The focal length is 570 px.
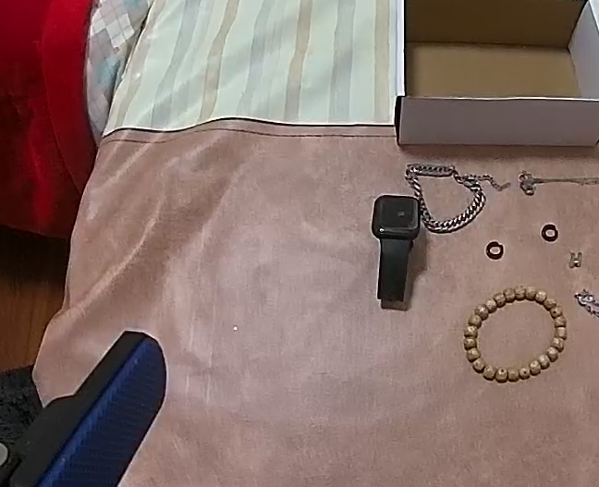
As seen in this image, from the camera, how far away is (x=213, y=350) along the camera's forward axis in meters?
0.43

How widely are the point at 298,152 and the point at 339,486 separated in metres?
0.27

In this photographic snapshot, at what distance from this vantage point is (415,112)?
43.6 cm

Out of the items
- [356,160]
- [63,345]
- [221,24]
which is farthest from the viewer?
[221,24]

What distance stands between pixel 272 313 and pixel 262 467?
118mm

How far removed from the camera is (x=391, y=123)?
1.595 ft

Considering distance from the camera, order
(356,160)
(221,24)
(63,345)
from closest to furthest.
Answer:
1. (63,345)
2. (356,160)
3. (221,24)

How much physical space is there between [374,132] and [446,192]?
0.08 m

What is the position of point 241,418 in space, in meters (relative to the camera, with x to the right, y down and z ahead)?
(-0.046, 0.130, 0.409)

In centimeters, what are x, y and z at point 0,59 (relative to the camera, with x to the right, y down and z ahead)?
(-33.0, -18.2, 52.8)

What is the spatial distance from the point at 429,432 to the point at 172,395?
193mm

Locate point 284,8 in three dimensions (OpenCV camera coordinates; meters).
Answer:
(-0.021, -0.238, 0.546)

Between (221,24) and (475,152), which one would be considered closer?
(475,152)

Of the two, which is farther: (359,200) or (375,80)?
(375,80)

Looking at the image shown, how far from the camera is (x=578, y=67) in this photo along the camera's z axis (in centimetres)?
47.0

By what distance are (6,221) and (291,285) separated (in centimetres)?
53.8

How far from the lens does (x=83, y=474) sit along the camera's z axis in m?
0.09

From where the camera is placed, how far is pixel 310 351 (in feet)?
1.39

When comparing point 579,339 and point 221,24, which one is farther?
point 221,24

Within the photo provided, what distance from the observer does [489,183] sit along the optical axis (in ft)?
1.49

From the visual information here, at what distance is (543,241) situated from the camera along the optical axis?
0.43 meters

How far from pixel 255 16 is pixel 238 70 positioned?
0.07 metres

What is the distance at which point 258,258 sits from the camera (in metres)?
0.45
